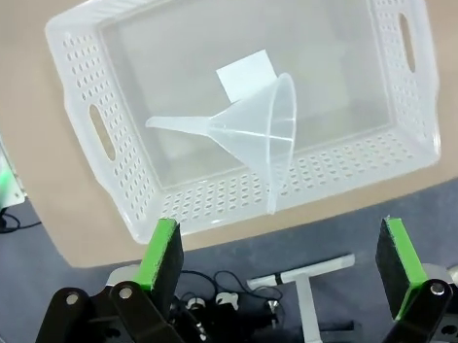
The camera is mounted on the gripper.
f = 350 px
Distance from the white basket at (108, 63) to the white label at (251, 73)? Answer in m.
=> 0.141 m
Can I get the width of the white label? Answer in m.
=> 0.035 m
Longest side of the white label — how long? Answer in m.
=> 0.051 m
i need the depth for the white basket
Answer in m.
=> 0.318 m
